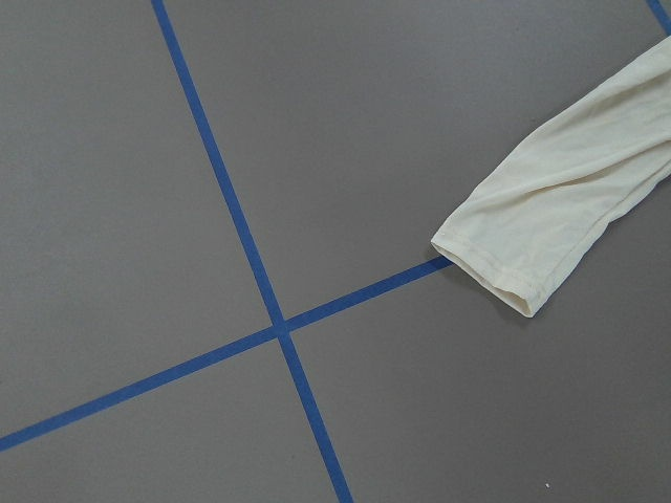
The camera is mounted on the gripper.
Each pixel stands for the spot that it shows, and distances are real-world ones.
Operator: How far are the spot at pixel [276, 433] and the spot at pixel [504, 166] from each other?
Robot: Around 279 millimetres.
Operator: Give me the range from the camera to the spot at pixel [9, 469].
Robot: Its depth is about 378 millimetres.
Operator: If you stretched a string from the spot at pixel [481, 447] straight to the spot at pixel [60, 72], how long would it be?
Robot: Around 479 millimetres.
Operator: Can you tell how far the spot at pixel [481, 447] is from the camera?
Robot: Roughly 363 millimetres.
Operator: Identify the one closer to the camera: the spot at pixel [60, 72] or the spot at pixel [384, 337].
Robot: That would be the spot at pixel [384, 337].
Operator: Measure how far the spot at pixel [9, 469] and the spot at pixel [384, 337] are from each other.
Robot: Estimated: 311 millimetres.
